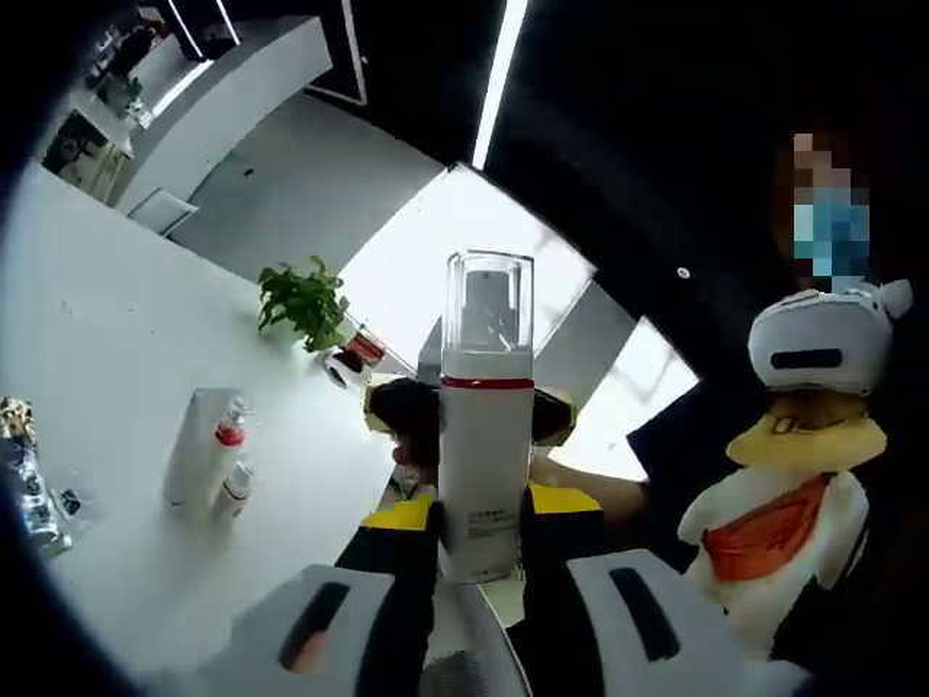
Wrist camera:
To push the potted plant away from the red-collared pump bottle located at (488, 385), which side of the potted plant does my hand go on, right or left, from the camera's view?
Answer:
Right.
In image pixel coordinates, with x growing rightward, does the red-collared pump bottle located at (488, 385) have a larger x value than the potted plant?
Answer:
Yes.
